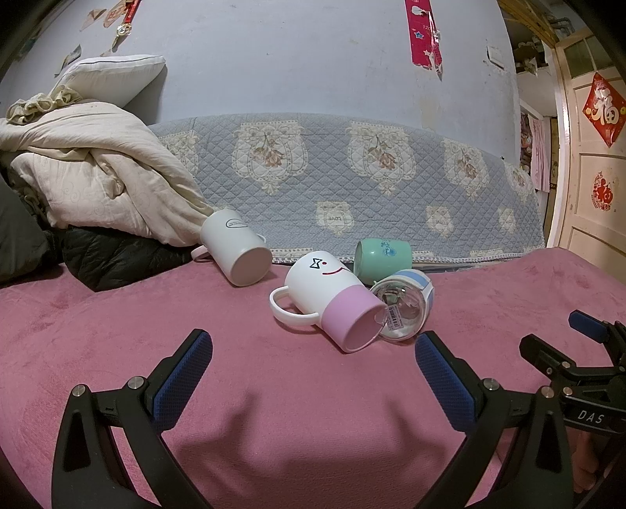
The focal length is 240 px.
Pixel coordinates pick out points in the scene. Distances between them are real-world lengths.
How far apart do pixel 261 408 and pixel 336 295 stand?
12.9 centimetres

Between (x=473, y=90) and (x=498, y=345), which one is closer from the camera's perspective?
(x=498, y=345)

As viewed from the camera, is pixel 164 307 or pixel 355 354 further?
pixel 164 307

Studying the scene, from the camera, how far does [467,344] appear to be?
9.72 inches

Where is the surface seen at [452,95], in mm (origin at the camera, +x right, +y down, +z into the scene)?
(493, -580, 585)

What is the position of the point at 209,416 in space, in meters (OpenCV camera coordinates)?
(-0.076, 0.115, 0.140)

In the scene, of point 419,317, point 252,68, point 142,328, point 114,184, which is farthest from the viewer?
point 252,68

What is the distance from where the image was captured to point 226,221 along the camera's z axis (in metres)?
0.357

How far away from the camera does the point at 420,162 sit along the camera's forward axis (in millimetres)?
576

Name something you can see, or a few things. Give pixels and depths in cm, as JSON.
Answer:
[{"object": "pink bed cover", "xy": [117, 337], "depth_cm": 18.9}]

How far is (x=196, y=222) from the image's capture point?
0.404 meters

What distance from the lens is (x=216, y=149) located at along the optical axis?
550 millimetres

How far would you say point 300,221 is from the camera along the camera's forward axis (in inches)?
22.05

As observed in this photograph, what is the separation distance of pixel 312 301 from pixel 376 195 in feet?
1.380

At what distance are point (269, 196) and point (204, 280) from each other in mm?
297

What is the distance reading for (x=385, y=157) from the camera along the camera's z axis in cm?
57.1

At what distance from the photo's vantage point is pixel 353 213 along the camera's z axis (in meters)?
0.570

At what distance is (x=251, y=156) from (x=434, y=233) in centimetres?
51.5
